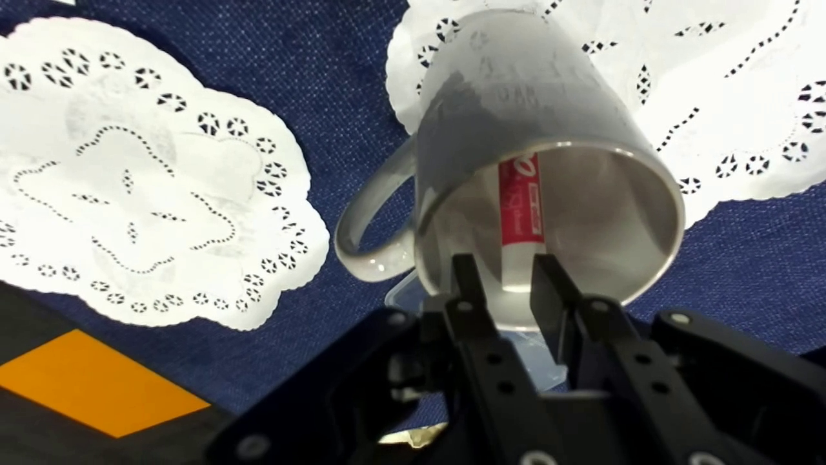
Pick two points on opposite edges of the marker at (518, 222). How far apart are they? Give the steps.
Real size ≈ 1.5 cm
Endpoints: (500, 223), (543, 222)
Apparent size = sqrt((543 - 500)^2 + (223 - 222)^2) = 43 px
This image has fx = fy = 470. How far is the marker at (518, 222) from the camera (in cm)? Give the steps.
Distance = focal length * real size / apparent size = 470 * 1.5 / 43 = 16.4 cm
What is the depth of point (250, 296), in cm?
35.3
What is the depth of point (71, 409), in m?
1.95
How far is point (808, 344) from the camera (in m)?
0.37
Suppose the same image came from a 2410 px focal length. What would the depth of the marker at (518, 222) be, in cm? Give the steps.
Distance = focal length * real size / apparent size = 2410 * 1.5 / 43 = 84.1 cm
